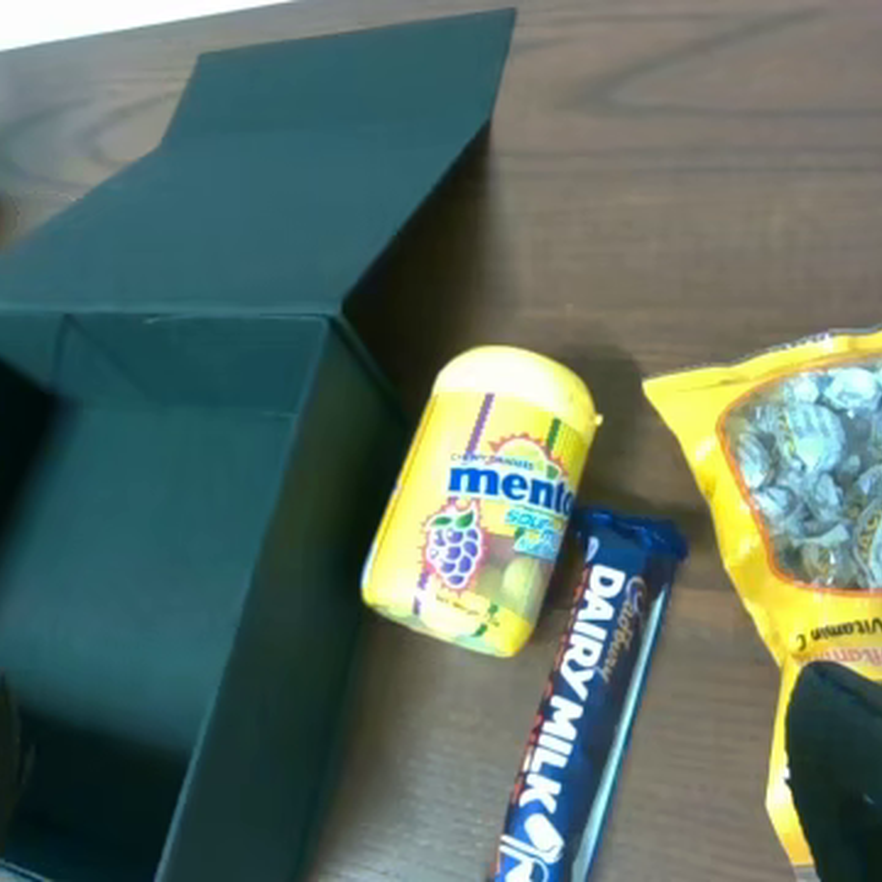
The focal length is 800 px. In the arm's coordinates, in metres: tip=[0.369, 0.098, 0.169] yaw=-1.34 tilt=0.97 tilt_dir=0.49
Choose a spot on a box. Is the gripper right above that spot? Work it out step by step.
Box: at (99, 527)
Spot straight below the gripper: (582, 811)
Offset right in the image ≈ -0.204 m
Offset up in the image ≈ 0.118 m
Image right, in the arm's axes = (cos(yaw), sin(yaw)) = (cos(-1.34), sin(-1.34)) = (0.229, -0.973)
Image up, in the arm's axes = (-sin(yaw), cos(yaw)) = (0.973, 0.229)
Move = offset right * image right + offset up * image up = -0.204 * (0.229, -0.973) + 0.118 * (0.973, 0.229) = (0.068, 0.226) m
New position = tip + move = (0.369, 0.098) + (0.068, 0.226) = (0.437, 0.324) m
Distance to move = sqrt(0.068^2 + 0.226^2) = 0.236 m
Lined up (within 0.02 m)? 0.236 >= 0.02, so no
